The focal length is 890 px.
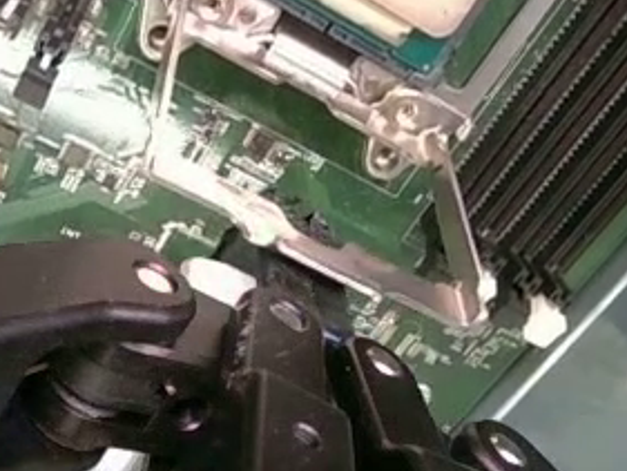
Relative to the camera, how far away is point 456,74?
0.193 m

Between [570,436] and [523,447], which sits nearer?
[523,447]

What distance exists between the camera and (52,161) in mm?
193

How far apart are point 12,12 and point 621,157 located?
134 millimetres

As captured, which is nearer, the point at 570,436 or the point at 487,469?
the point at 487,469

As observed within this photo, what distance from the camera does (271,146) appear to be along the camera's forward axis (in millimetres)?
197

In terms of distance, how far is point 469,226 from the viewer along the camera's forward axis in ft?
0.686

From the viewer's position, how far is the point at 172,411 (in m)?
0.111

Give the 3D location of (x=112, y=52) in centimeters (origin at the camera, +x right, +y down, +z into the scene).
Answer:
(-4.2, -3.8, 18.3)

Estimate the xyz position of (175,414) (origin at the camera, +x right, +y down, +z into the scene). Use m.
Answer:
(-0.018, 0.023, 0.112)

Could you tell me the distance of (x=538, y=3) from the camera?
0.188 m

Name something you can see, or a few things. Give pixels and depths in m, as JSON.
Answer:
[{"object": "locking lever", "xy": [462, 219], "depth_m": 0.192}, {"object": "cpu cover", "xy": [402, 110], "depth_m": 0.191}]

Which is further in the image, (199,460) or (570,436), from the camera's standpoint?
(570,436)

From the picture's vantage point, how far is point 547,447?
0.702 feet

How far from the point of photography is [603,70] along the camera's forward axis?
197 mm

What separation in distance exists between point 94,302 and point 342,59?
0.099 m

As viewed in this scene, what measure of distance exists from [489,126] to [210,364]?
0.350 ft

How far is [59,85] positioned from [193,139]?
1.21 inches
